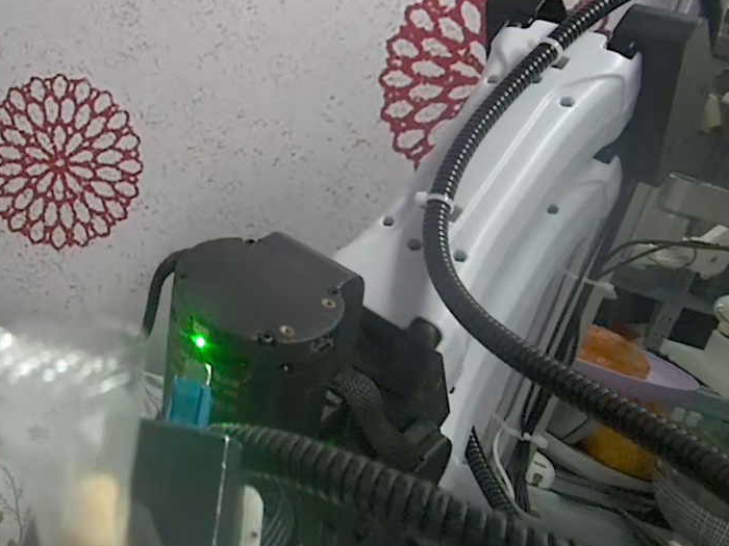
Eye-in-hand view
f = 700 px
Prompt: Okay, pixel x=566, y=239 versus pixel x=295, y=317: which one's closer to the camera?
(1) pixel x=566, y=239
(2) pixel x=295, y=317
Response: 2

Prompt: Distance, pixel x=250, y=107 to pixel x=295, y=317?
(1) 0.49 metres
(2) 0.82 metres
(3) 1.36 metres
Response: 1

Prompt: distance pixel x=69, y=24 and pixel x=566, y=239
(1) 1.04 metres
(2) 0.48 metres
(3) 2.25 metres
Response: 2

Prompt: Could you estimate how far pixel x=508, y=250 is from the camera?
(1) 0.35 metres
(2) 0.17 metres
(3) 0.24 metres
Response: 1

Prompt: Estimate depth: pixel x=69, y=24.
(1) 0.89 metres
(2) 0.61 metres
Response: 2

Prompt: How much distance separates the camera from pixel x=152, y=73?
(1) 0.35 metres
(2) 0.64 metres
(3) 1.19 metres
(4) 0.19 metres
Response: 2

